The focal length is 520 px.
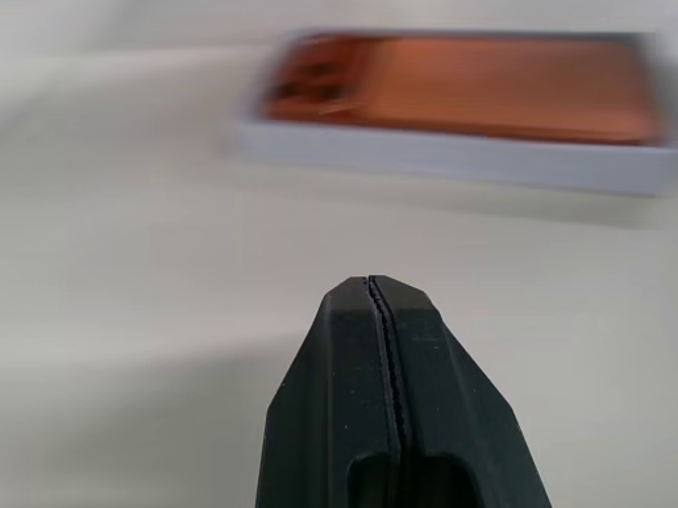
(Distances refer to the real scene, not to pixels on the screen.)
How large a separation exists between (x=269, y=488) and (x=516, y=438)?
0.030 m

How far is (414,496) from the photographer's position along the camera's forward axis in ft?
0.199

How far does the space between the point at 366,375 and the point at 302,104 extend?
0.581 ft

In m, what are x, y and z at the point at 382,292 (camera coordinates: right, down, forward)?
(0.007, 0.006, 0.083)

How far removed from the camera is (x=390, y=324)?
0.074m

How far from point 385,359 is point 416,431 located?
0.011 meters

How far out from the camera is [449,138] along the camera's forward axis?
20.2 cm

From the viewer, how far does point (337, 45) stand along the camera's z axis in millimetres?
256

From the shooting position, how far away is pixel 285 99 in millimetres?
227

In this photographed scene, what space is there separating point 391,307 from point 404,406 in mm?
19

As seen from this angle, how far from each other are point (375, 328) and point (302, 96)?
17.5 centimetres

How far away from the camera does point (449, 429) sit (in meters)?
0.061

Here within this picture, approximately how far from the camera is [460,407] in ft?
0.208

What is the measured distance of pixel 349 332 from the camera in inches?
2.86

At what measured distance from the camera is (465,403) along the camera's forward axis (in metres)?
0.064

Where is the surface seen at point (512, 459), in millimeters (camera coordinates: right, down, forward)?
(20, 24, 60)

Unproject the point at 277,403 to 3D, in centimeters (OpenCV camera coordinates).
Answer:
(-0.8, 2.0, 6.8)
